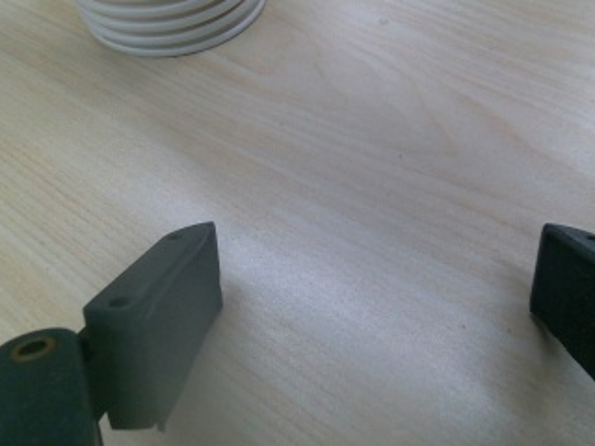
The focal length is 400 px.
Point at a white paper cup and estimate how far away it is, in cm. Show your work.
Location: (155, 28)
Opposite edges: (90, 28), (244, 28)
Size in the image = 244 - 90 = 154 px
Real size: about 5.5 cm
Depth = focal length * real size / size in the image = 400 * 5.5 / 154 = 14.3 cm
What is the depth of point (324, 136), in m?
0.129
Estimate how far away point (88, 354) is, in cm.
6.0
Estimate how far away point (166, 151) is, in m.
0.127
